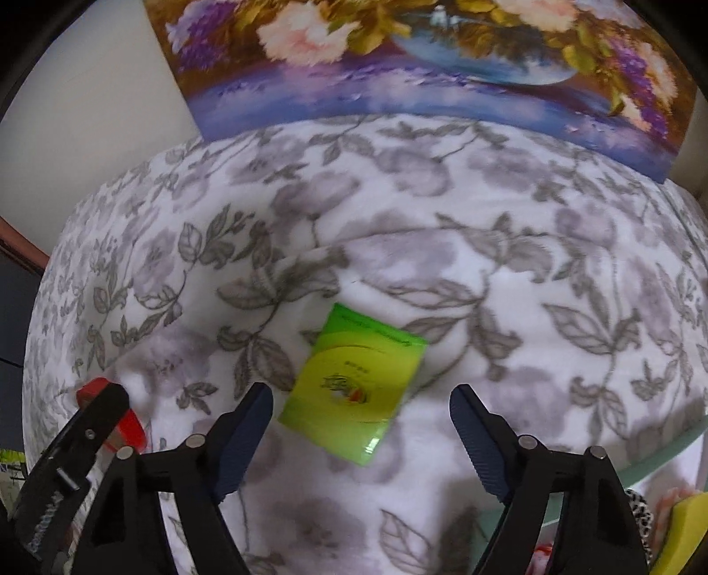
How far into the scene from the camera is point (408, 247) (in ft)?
0.472

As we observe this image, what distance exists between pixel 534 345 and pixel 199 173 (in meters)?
0.325

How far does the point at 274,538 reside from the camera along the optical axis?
0.113 m

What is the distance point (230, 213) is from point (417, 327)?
169 mm

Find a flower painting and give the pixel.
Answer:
(398, 58)

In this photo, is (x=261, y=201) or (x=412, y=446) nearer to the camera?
(x=412, y=446)

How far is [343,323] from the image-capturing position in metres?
0.125

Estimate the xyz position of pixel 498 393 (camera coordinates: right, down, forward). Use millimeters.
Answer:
(74, 43, 125)

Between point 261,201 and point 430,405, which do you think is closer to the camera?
point 430,405

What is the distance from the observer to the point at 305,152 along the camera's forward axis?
0.203 meters

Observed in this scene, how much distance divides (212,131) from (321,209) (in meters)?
0.204

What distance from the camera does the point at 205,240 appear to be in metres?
0.188

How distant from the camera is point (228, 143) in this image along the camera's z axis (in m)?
0.232

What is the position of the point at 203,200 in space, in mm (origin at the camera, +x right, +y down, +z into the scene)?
(-142, -102, 205)

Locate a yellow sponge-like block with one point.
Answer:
(684, 527)

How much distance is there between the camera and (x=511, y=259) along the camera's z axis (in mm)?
143

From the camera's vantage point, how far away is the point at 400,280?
14.8 cm

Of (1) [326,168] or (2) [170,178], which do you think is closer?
(1) [326,168]

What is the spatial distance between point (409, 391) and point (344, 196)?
135 millimetres

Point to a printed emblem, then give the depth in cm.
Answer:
(354,385), 11.5 cm
